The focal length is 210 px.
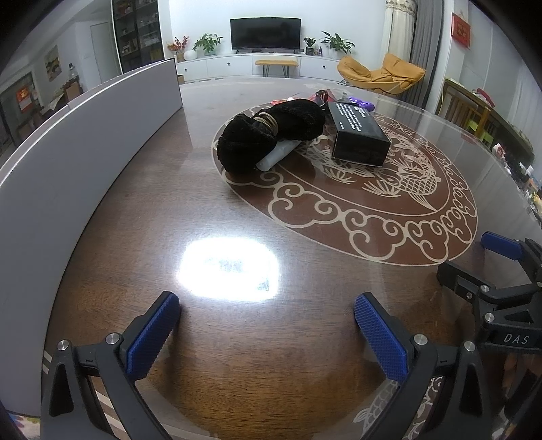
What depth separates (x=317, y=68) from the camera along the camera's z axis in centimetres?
195.7

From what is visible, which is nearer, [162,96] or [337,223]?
[337,223]

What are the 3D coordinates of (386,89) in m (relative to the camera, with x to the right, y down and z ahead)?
(1.081, -1.298, 1.293)

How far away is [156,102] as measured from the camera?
9.07 inches

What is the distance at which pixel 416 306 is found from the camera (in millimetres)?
109

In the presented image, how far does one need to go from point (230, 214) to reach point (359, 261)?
9.9 centimetres

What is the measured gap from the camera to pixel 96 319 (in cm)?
10.2

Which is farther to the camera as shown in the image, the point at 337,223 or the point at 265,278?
the point at 337,223

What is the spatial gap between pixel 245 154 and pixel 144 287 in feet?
0.394

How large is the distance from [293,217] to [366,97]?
0.438 meters

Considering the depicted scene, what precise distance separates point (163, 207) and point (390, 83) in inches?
79.10

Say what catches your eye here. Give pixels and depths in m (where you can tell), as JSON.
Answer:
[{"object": "white roll", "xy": [278, 152], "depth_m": 0.177}, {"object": "grey panel", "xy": [85, 152]}]

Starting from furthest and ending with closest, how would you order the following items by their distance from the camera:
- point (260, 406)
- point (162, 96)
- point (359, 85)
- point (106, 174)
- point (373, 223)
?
point (359, 85)
point (162, 96)
point (106, 174)
point (373, 223)
point (260, 406)

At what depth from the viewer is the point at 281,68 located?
1991 mm

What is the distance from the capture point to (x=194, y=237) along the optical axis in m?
0.143

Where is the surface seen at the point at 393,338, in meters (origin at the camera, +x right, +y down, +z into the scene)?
(0.051, 0.042, 0.064)

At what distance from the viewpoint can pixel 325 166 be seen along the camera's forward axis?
19.1 centimetres

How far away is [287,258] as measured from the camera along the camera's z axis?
0.133 metres
